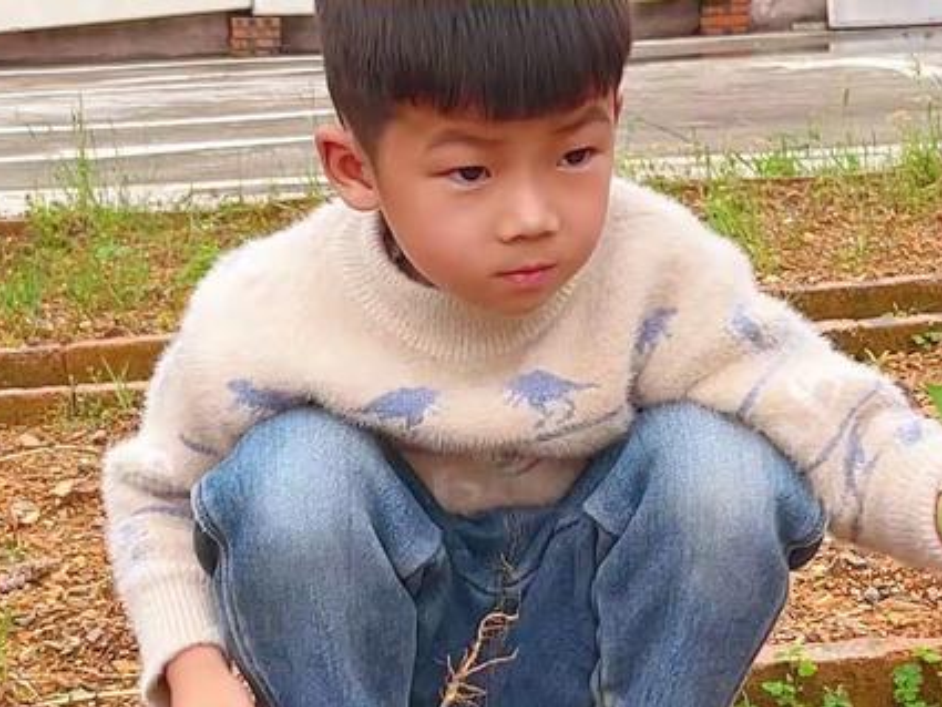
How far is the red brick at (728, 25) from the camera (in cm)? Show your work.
Endpoints: (699, 25), (750, 26)
Actual size ~ 40.7 cm
Apparent size = sqrt((750 - 699)**2 + (26 - 25)**2) = 51 px
Focal length ~ 1890 px
Depth = focal length * actual size / apparent size = 1890 * 40.7 / 51 = 1508.3 cm
